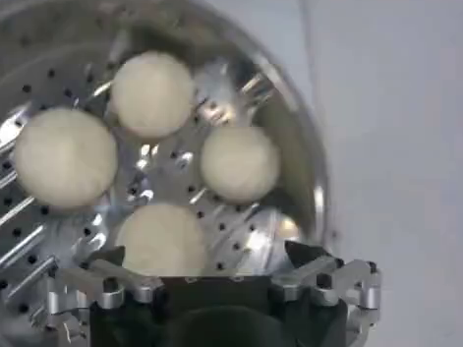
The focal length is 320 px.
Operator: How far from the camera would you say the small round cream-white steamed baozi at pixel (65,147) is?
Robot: Approximately 22.1 centimetres.
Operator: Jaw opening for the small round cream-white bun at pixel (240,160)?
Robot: Roughly 6.8 centimetres.
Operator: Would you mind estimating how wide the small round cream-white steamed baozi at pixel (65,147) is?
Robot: The small round cream-white steamed baozi at pixel (65,147): about 7.3 centimetres.
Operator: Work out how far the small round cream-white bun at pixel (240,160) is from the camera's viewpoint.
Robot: 26.9 centimetres or so.
